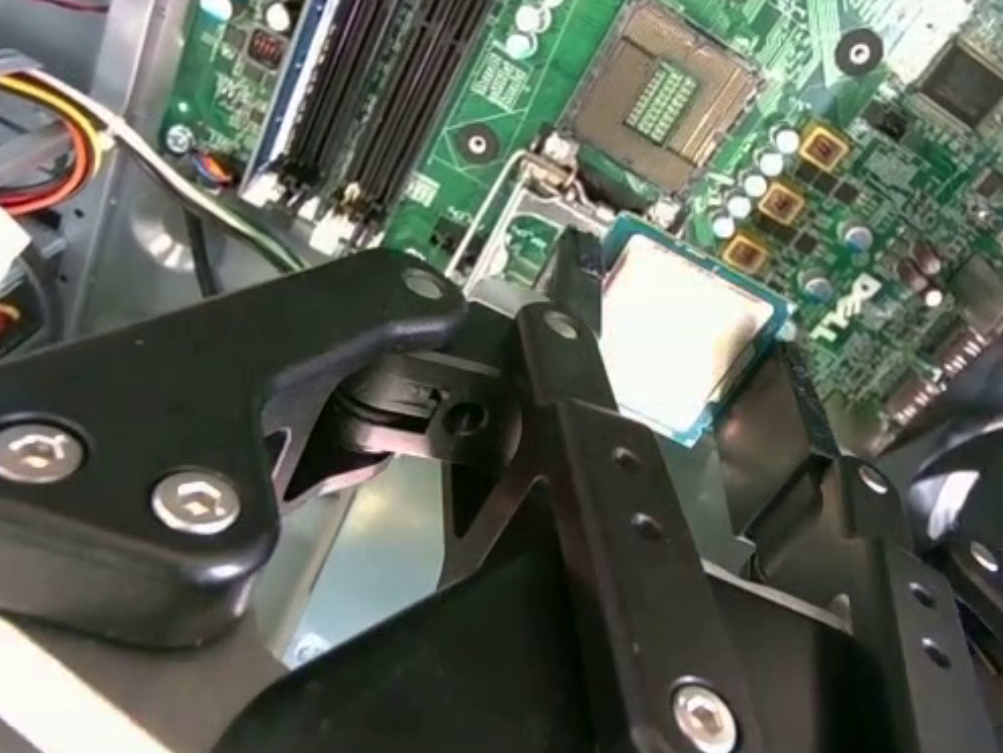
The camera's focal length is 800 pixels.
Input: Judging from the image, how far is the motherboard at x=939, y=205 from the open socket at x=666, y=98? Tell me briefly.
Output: Approximately 8.6 cm.
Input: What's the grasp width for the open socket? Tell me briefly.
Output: Something like 3.9 cm.
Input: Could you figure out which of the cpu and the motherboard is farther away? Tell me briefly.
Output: The motherboard, I'd say.
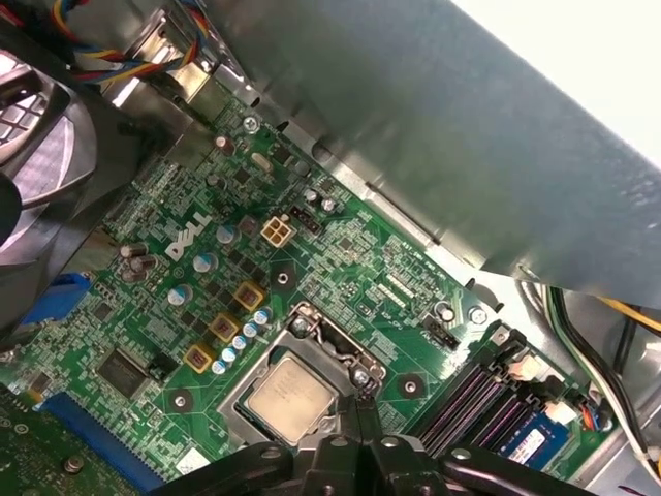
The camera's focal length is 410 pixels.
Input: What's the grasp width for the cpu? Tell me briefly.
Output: Something like 3.2 cm.
